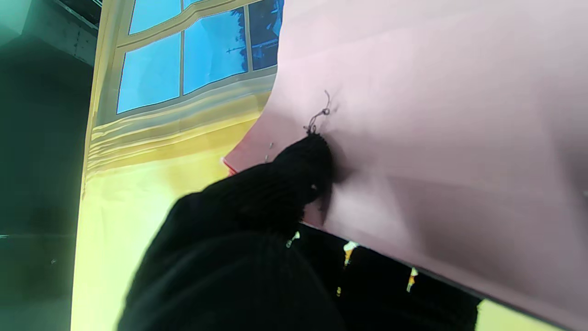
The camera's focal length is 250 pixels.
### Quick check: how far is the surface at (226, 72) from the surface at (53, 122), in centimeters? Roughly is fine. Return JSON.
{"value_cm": 273}

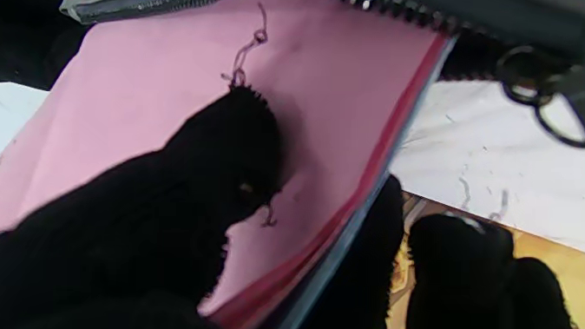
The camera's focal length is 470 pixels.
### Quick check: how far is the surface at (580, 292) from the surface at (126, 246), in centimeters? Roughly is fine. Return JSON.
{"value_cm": 50}

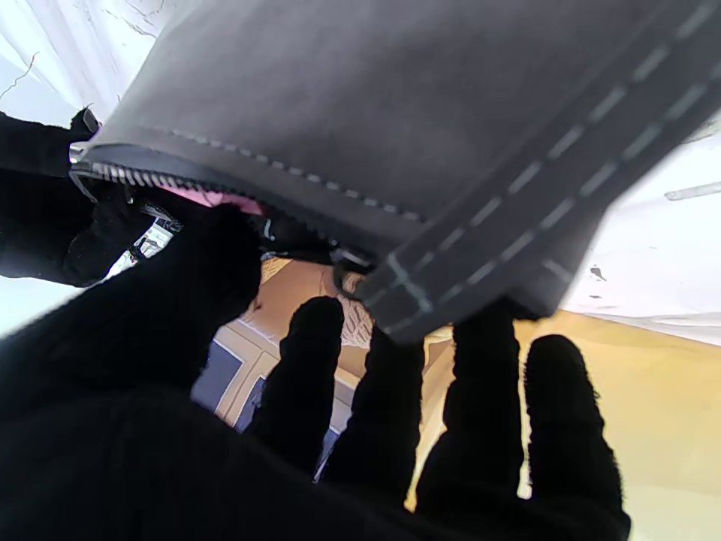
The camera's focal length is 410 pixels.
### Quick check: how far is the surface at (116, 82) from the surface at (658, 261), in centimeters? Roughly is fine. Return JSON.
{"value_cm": 60}

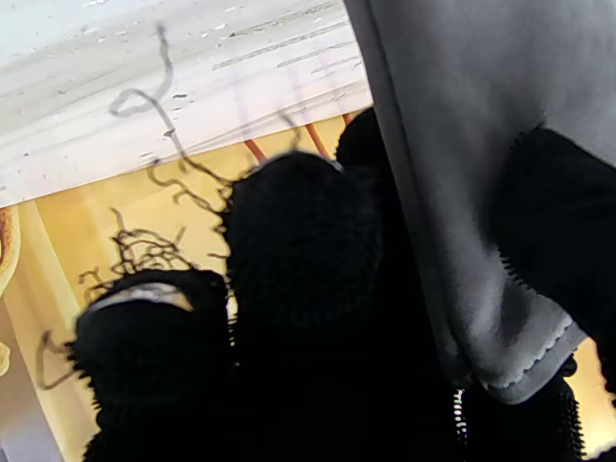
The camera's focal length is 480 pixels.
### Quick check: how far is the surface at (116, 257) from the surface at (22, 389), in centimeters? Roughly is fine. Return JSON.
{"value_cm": 14}

